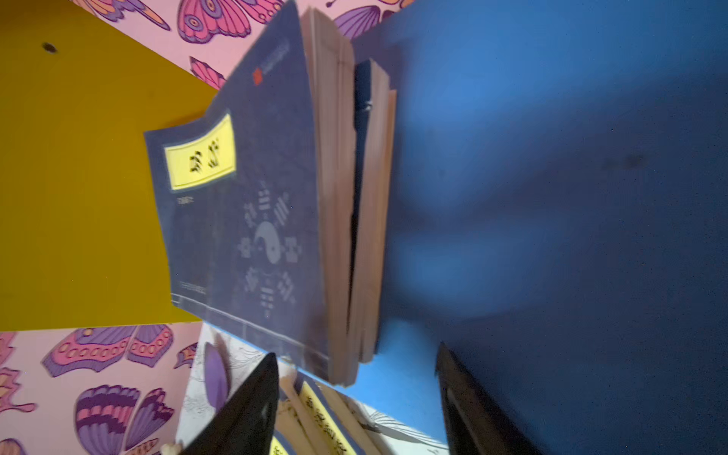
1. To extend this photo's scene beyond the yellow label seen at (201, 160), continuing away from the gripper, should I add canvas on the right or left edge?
left
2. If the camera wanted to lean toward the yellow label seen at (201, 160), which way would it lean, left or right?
left
